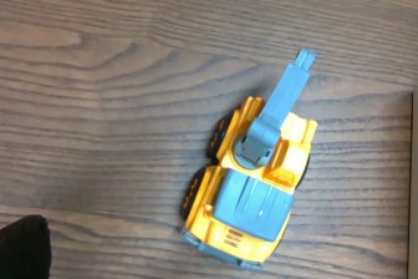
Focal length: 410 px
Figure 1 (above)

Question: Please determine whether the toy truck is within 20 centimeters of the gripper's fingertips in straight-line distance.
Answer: Yes.

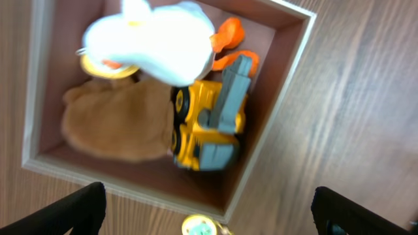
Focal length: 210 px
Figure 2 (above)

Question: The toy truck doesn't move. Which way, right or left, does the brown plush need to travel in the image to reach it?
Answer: Right.

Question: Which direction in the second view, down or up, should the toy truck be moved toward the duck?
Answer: Up.

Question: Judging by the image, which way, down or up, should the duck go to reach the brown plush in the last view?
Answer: Down.

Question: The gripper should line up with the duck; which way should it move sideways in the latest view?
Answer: Left.

